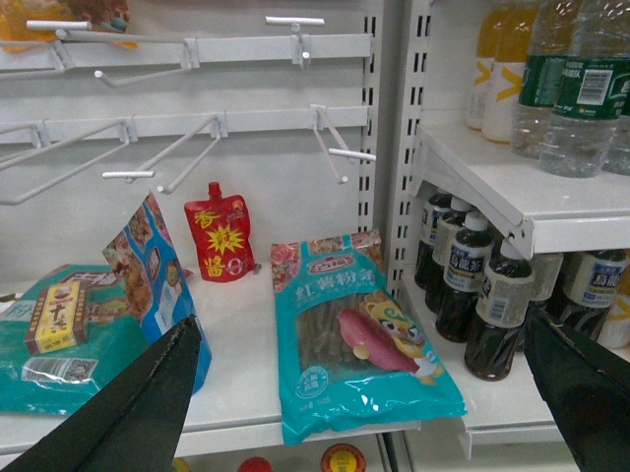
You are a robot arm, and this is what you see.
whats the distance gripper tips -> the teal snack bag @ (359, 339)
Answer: About 41.0 centimetres.
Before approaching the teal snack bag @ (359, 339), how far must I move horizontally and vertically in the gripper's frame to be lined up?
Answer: Right 4.0 centimetres, then down 28.5 centimetres.
